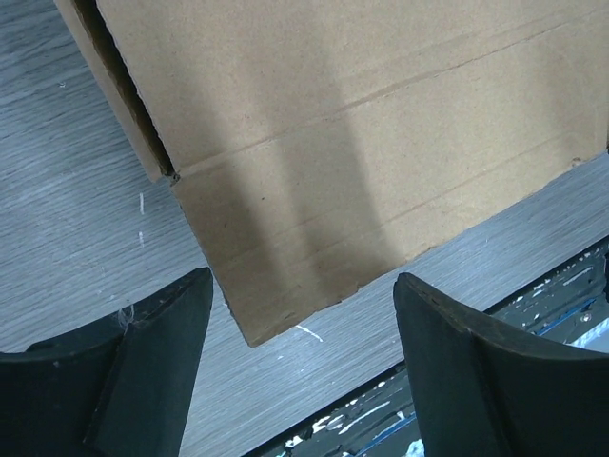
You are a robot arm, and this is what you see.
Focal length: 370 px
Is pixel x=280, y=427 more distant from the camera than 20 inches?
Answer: nope
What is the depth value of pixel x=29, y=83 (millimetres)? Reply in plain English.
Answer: Seen from the camera, pixel x=29, y=83 lies at a depth of 146 millimetres.
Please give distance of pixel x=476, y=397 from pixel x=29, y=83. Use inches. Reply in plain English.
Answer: The straight-line distance between pixel x=476, y=397 and pixel x=29, y=83 is 7.3 inches.
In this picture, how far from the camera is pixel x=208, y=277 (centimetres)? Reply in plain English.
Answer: The distance from the camera to pixel x=208, y=277 is 14.3 centimetres.
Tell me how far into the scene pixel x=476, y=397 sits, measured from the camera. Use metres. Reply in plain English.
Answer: Seen from the camera, pixel x=476, y=397 lies at a depth of 0.077 metres.
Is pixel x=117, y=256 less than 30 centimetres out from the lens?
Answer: yep
